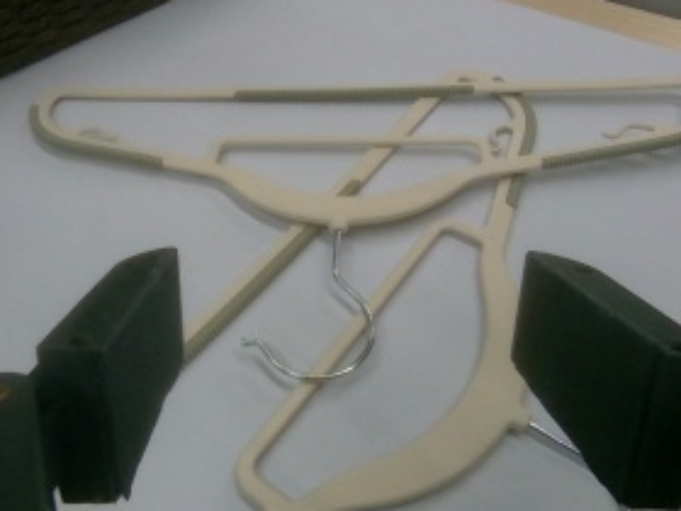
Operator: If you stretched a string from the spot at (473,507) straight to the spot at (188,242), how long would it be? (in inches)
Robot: roughly 6.6 in
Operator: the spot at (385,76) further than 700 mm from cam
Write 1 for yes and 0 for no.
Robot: 0
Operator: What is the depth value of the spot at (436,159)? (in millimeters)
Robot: Estimated at 297 mm.
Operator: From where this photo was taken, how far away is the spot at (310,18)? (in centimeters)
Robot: The spot at (310,18) sits about 41.6 cm away.
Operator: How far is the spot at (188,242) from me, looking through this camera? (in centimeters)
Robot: About 25.8 cm from the camera.
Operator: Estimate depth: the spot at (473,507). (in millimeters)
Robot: 177 mm, roughly.
